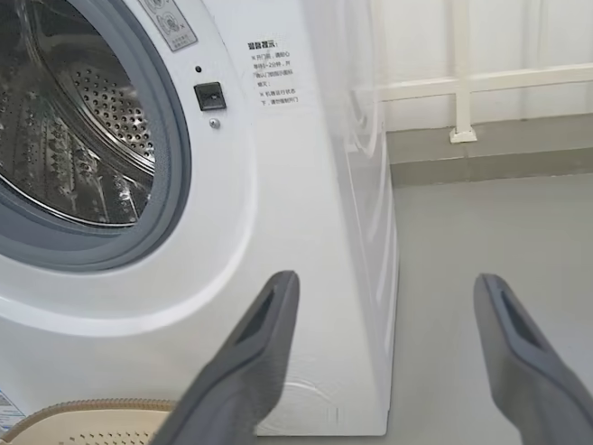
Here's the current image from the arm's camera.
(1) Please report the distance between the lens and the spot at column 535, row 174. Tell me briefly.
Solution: Depth: 105.2 centimeters.
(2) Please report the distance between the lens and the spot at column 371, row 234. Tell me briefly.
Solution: Depth: 50.9 centimeters.
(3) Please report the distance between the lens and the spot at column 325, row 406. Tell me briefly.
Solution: Depth: 52.4 centimeters.
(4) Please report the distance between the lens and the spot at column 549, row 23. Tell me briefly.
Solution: Depth: 98.7 centimeters.
